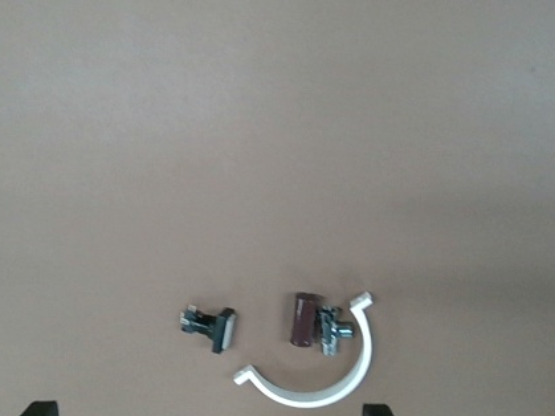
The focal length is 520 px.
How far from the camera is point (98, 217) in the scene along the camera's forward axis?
62.9 cm

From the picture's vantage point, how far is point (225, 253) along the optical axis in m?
0.63

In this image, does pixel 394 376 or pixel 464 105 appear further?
pixel 394 376

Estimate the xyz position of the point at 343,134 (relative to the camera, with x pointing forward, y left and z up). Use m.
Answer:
(0.601, -0.075, 0.083)

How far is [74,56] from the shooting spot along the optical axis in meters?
0.60

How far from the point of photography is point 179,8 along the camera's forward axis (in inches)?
23.17

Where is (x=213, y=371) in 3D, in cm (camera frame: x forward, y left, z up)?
(65.1, 8.3, -21.2)

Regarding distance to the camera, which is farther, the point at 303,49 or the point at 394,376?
the point at 394,376

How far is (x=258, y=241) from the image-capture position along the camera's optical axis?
624mm

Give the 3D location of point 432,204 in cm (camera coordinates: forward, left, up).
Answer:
(60.7, -17.8, 0.3)

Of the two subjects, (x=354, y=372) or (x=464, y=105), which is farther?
(x=354, y=372)

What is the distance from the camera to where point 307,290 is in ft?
2.06

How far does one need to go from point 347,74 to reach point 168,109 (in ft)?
0.69

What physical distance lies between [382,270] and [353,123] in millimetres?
177

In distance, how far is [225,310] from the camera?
24.92 inches

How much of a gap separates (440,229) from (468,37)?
0.697 ft

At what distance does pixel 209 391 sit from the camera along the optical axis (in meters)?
0.66

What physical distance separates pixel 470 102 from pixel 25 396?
680 mm

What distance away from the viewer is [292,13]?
58.4 centimetres

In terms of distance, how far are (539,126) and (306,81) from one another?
0.858 feet

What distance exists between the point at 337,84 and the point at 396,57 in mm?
70
